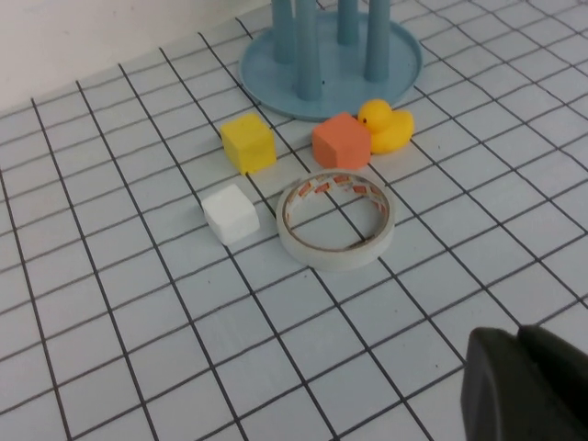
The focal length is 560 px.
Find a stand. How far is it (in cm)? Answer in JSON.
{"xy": [404, 64], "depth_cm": 57.7}
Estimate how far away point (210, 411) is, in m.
0.354
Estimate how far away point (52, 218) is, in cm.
47.4
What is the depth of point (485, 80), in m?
0.559
